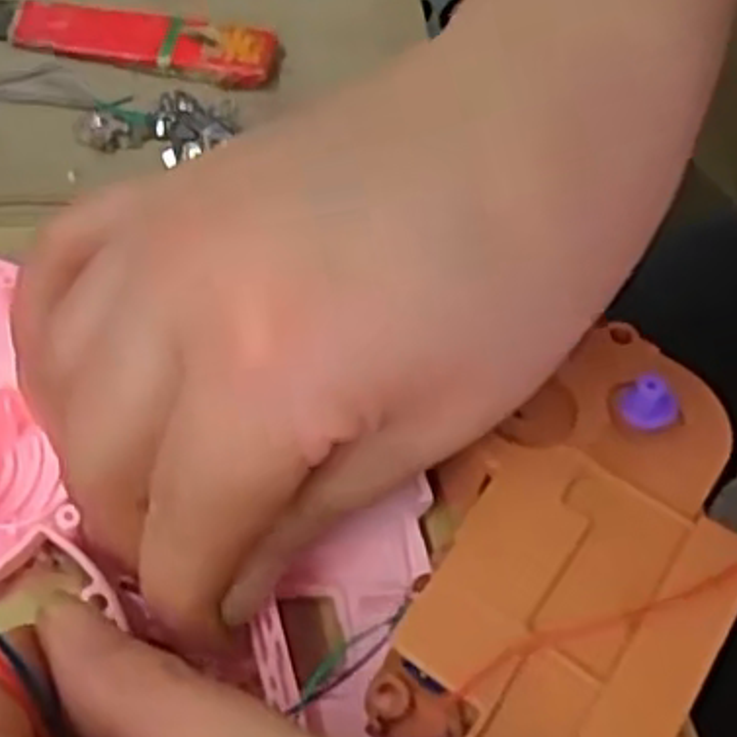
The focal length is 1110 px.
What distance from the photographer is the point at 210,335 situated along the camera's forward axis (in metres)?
0.167

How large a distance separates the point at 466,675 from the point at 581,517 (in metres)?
0.038

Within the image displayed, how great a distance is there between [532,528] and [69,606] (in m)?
0.082

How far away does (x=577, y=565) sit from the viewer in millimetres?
202

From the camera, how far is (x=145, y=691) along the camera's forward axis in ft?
0.531

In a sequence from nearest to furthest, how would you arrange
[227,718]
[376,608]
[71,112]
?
[227,718] → [376,608] → [71,112]

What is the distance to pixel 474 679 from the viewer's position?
186mm

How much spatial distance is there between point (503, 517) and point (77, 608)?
76 millimetres

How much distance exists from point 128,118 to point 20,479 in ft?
0.440

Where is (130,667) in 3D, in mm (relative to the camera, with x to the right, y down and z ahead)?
(-35, 43, 165)

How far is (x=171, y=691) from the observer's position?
0.531 feet

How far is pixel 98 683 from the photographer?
16.4cm

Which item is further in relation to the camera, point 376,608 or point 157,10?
point 157,10

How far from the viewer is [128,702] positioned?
16.1 centimetres

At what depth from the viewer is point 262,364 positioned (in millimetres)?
165

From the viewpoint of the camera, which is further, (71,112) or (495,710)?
(71,112)

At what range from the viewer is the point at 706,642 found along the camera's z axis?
0.635ft

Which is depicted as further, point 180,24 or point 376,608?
point 180,24

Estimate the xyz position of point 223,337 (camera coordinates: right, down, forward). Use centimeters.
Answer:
(-2.2, -0.5, 16.6)

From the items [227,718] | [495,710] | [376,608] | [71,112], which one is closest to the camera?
[227,718]

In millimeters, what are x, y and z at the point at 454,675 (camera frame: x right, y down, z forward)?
(13, 48, 186)

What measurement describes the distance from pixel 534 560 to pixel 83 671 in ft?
0.261
